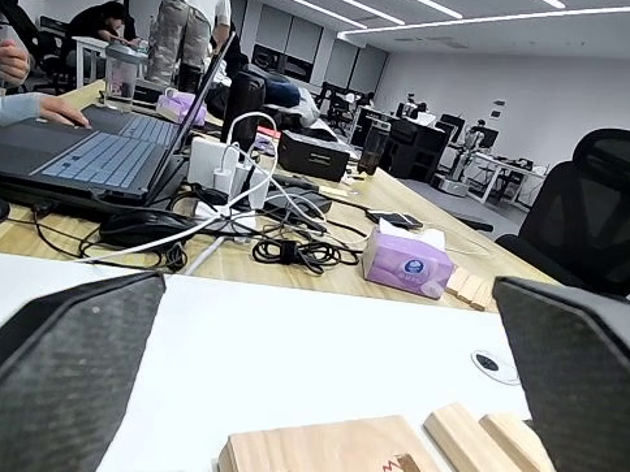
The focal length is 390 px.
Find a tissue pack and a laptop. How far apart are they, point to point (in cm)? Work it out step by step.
Tissue pack: pixel (402, 260), depth: about 60.1 cm
Laptop: pixel (81, 163), depth: about 60.3 cm
Gap across the image: about 51.3 cm
Depth gap = 60.3 - 60.1 = 0.2 cm
Straight-line distance = sqrt(gap across the image^2 + depth gap^2) = sqrt(51.3^2 + 0.2^2) = 51.3 cm
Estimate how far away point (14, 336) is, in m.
0.056
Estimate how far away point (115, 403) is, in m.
0.075
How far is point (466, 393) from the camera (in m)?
0.421
